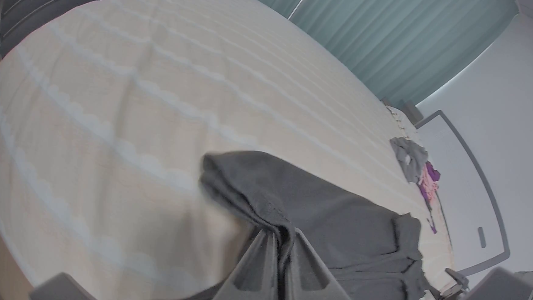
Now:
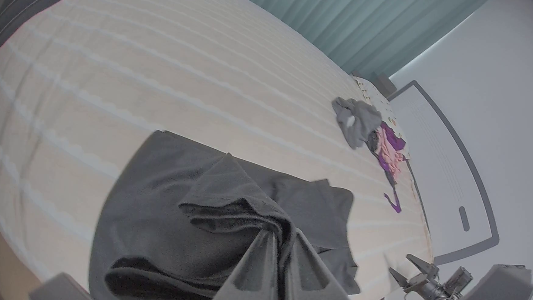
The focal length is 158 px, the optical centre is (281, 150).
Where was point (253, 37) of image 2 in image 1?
[333, 80]
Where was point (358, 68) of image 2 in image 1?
[388, 95]
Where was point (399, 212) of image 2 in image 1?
[435, 233]
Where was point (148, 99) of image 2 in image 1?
[324, 159]
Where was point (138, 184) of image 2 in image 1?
[354, 237]
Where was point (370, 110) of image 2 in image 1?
[421, 151]
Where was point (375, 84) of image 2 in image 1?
[405, 113]
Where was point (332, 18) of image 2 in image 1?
[370, 50]
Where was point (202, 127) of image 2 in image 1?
[358, 182]
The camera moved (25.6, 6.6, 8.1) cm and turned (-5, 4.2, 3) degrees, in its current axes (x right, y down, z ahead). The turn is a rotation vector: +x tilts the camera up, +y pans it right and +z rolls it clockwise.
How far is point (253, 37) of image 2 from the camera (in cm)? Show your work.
In image 1: (333, 80)
Lens distortion: too large to triangulate
Depth: about 50.0 cm
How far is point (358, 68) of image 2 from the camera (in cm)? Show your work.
In image 1: (388, 95)
Lens distortion: too large to triangulate
Depth: about 149.9 cm
